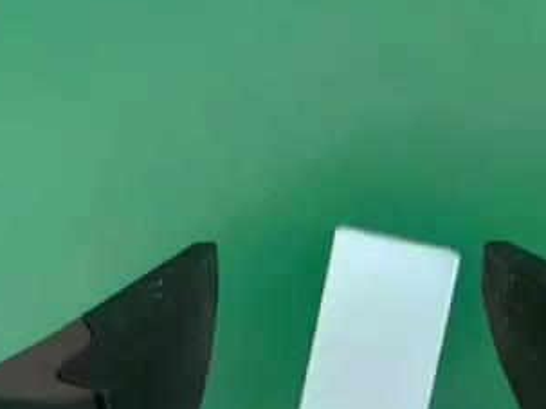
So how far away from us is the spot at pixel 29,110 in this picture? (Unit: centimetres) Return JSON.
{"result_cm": 16}
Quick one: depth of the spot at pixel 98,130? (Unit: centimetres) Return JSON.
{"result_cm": 16}
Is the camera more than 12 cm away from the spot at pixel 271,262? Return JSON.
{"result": true}
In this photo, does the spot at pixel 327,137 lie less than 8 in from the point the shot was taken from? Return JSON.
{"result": true}
